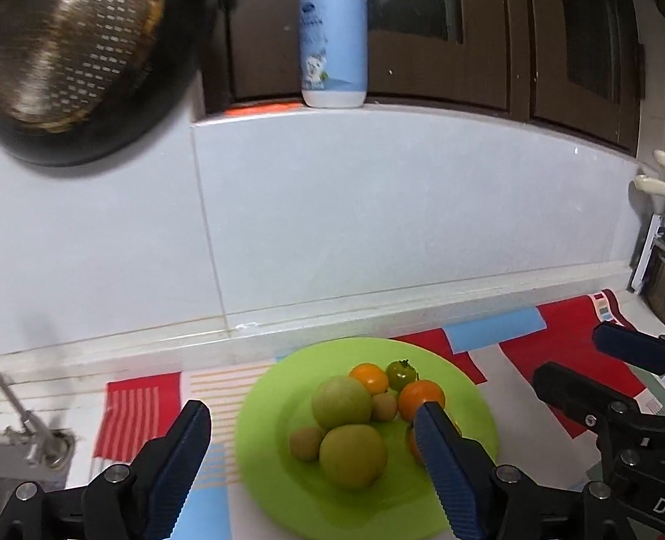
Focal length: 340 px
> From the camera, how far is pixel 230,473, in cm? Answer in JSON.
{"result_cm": 23.2}
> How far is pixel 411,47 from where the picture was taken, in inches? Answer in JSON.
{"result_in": 12.6}
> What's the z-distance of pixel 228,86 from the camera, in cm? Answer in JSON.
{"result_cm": 29.5}
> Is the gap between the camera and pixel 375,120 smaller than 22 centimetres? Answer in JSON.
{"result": false}
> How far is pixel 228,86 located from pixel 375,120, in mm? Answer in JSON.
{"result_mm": 147}
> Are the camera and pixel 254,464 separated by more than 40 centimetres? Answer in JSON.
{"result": false}
